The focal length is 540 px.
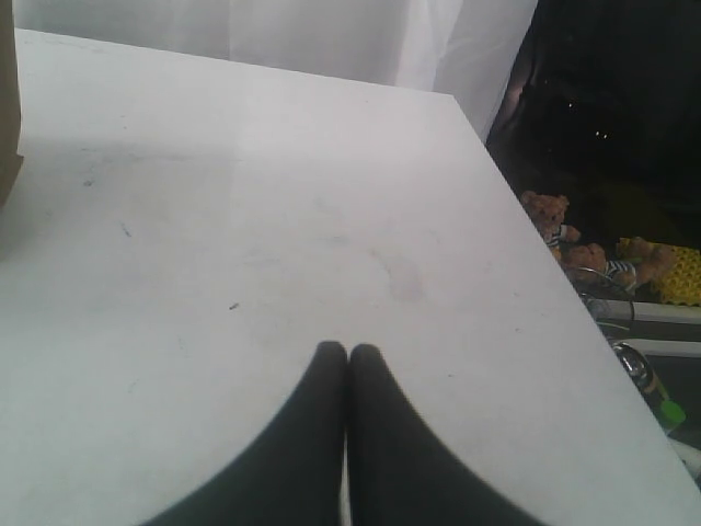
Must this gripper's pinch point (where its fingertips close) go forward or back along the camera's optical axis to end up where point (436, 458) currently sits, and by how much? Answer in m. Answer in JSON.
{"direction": "back", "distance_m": 0.045}

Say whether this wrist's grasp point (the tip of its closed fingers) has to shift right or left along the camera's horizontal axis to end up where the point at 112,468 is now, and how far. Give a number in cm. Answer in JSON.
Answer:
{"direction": "left", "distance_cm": 10.8}

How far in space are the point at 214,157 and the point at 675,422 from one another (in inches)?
49.08

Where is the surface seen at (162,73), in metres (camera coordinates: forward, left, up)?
(0.618, 0.213, 0.189)

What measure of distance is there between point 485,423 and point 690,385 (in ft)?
4.679

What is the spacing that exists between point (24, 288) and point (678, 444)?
1.436 m

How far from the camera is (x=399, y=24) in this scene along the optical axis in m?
0.774

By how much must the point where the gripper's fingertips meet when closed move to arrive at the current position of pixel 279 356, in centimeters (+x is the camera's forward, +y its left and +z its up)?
(19.9, 4.1, -3.7)

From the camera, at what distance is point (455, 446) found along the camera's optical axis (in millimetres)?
292

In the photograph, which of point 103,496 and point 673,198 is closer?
point 103,496

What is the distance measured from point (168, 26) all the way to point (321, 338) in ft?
1.893

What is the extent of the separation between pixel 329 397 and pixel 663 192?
8.340ft

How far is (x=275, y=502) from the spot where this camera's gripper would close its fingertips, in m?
0.059

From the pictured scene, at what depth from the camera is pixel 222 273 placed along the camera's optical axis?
367mm

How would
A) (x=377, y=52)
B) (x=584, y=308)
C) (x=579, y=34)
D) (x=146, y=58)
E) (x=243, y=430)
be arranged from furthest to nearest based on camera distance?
1. (x=579, y=34)
2. (x=377, y=52)
3. (x=146, y=58)
4. (x=584, y=308)
5. (x=243, y=430)

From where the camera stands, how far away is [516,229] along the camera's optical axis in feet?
1.596

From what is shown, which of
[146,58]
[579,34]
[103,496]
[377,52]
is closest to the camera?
[103,496]

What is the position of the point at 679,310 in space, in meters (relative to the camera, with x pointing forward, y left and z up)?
(1.598, -0.966, -0.207)

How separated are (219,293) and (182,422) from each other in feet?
0.317

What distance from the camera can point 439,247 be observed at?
1.449 feet

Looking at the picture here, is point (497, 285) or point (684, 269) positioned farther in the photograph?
point (684, 269)

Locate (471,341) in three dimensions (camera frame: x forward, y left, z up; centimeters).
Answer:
(35.9, -8.1, -6.7)

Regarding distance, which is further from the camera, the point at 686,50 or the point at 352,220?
the point at 686,50

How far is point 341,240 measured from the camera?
16.65 inches

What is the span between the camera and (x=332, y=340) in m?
0.336

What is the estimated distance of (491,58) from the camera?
77.7 centimetres

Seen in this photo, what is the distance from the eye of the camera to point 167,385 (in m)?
0.289
